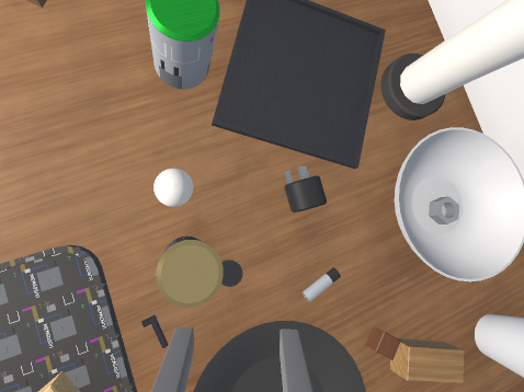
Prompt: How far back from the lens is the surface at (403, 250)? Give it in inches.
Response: 19 in.

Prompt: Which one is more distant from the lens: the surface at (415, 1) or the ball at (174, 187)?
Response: The surface at (415, 1).

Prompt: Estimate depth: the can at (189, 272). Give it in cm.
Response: 28 cm.

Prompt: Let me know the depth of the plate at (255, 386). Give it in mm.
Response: 413 mm.

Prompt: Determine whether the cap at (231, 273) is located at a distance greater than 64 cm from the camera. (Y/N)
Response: N.

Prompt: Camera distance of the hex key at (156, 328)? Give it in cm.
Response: 39 cm.

